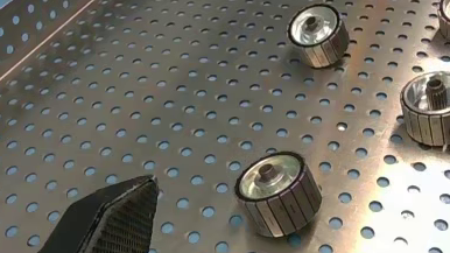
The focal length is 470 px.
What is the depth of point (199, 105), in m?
0.302
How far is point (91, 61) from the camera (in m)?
0.348
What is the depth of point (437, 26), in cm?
33.0
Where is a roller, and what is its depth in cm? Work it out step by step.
Pixel: (278, 192)
Edges: (260, 158), (296, 231)
Size in pixels = √((296 - 260)² + (231 - 158)²) = 81 px
Real size ≈ 3.9 cm
Distance = focal length · real size / size in pixels = 470 · 3.9 / 81 = 22.6 cm
